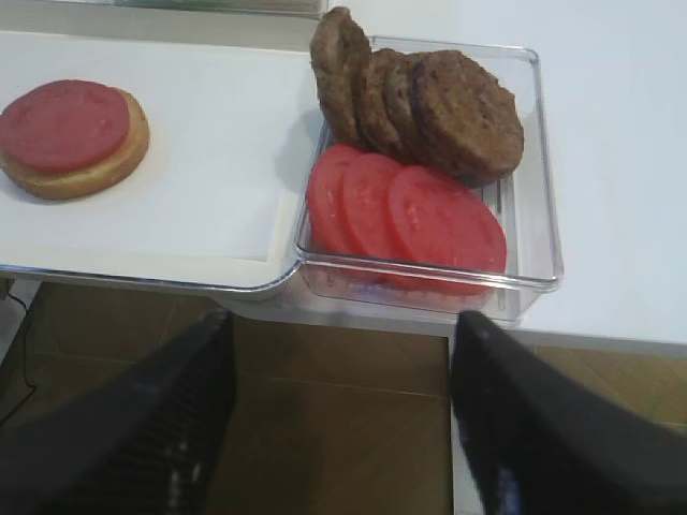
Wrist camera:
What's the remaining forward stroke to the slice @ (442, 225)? 17.2 centimetres
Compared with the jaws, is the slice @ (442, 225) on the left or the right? Right
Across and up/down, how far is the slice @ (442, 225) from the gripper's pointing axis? 5.6 centimetres right, then 3.2 centimetres down
